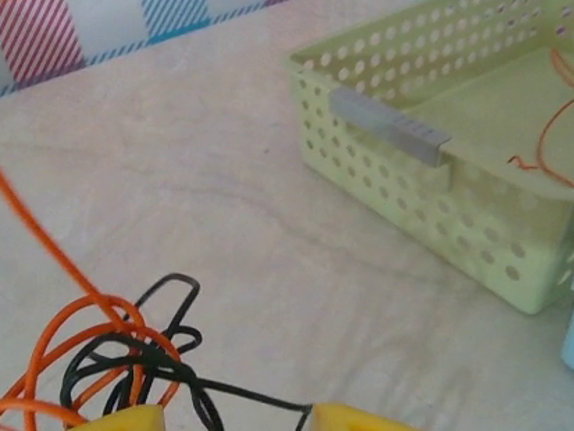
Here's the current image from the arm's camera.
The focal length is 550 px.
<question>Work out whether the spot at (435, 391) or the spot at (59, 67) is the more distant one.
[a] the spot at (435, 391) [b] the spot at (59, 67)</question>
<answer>b</answer>
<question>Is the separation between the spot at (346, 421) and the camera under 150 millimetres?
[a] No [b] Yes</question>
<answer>b</answer>
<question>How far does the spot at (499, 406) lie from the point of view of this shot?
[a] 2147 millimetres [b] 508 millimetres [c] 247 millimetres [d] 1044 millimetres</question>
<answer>c</answer>
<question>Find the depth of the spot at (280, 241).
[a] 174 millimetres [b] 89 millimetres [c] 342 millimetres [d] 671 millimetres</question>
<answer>c</answer>
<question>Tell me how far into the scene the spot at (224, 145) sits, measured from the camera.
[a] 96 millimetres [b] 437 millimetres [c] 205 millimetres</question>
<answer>b</answer>
